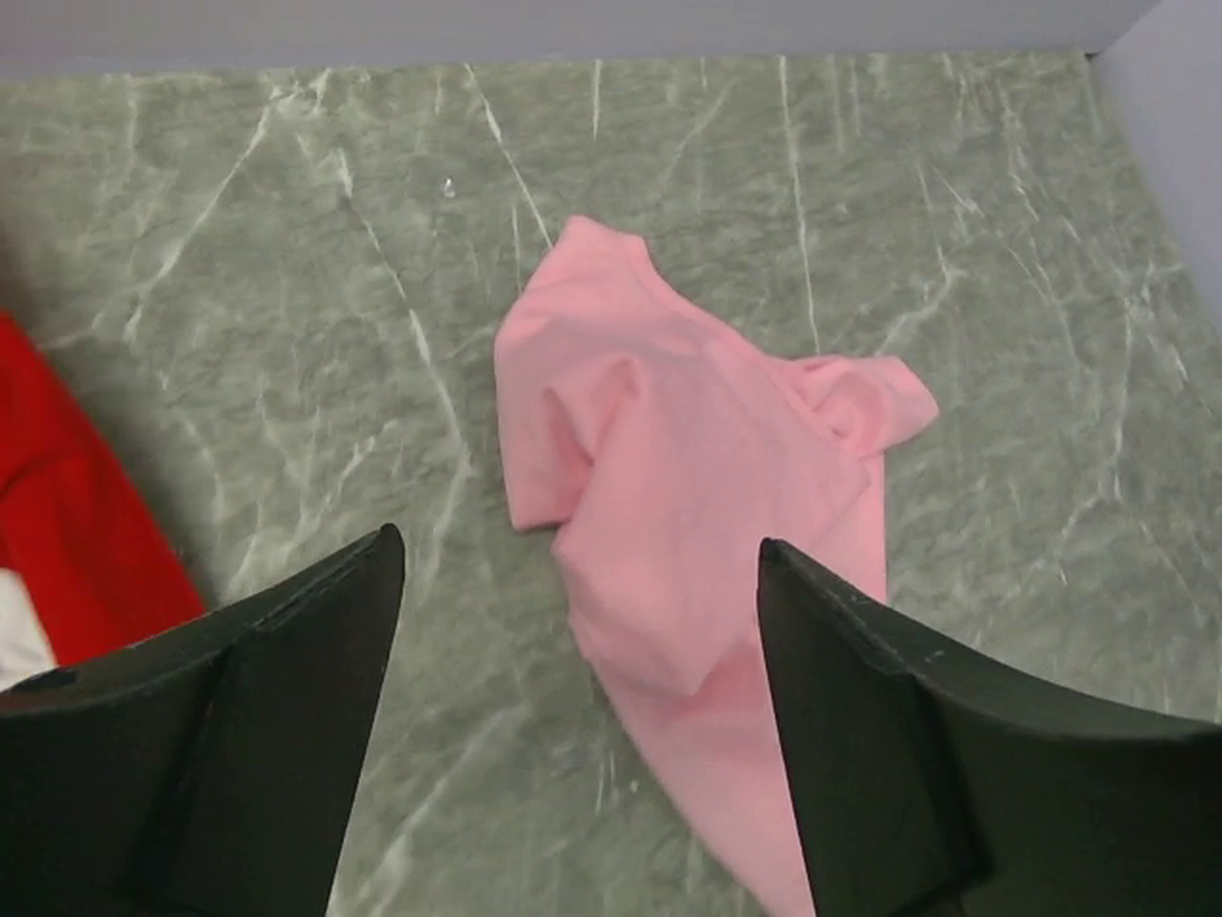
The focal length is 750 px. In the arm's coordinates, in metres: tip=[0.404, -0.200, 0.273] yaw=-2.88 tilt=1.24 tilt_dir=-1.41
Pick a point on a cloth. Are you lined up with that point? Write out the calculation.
Cloth: pixel (676, 447)
Where the gripper would land if lowered straight down: (455, 658)
Error right in the picture ≈ 0.090 m
Error up in the picture ≈ 0.096 m
Picture right, in the arm's axes = (cos(yaw), sin(yaw)) = (cos(-2.88), sin(-2.88)) = (-0.966, -0.259)
Picture up, in the arm's axes = (-sin(yaw), cos(yaw)) = (0.259, -0.966)
Move = error right × picture right + error up × picture up = 0.090 × (-0.966, -0.259) + 0.096 × (0.259, -0.966) = (-0.062, -0.116) m
Target = tip + move = (0.404, -0.200) + (-0.062, -0.116) = (0.342, -0.316) m
Distance to move = √((-0.062)² + (-0.116)²) = 0.132 m
Lined up (within 0.02 m)? 0.132 ≥ 0.02, so no
